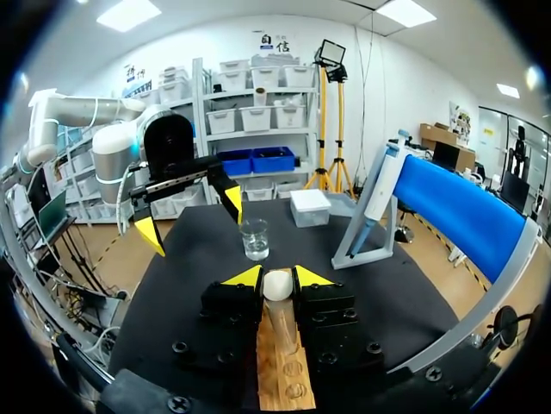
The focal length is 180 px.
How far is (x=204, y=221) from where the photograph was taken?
23.07 inches

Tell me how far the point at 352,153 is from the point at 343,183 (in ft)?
1.488

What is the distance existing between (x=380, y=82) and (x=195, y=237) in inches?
115.00

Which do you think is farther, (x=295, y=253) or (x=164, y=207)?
(x=164, y=207)

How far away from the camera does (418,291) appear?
0.894 feet

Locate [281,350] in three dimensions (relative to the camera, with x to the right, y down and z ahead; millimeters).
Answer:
(3, 165, 153)

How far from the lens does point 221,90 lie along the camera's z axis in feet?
5.332

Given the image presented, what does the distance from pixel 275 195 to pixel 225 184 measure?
1.823m

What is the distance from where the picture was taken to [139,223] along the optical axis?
13.9cm

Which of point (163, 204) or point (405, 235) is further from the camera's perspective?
point (163, 204)

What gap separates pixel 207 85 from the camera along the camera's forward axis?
1687 mm

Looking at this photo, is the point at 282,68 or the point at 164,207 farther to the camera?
the point at 164,207

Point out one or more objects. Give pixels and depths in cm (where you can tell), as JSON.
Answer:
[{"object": "glass beaker", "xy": [256, 239]}, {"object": "white tip box", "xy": [310, 208], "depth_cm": 51.1}]

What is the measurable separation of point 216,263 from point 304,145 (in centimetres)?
211.7

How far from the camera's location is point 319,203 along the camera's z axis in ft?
1.727

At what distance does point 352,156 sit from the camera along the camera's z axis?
7.794 ft

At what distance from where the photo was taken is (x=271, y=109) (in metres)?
1.592

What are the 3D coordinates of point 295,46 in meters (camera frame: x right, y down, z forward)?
(0.205, -1.972, 1.665)
